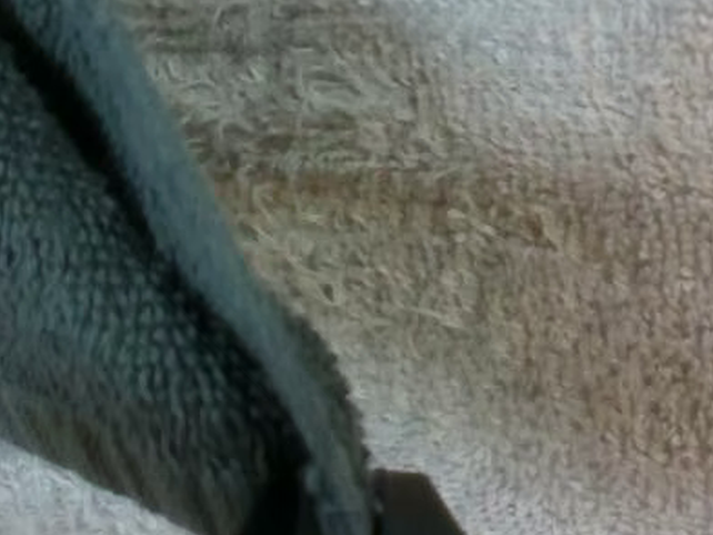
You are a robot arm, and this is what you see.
Estimate depth: point 182,104.
Approx. 17.5cm
So how far away from us is point 257,168 in this picture?
Approx. 17.6cm
How far into the scene is point 328,273, counting from the camera?
Approx. 17.8cm
At what distance from the camera does point 448,246 appear?
Approx. 17.4cm
Is point 619,186 less than 10cm away from where the picture was taken? Yes or no?
No
What's the camera's distance to point 572,361?
Approx. 17.6cm
Find the depth of point 235,90.
Approx. 17.4cm
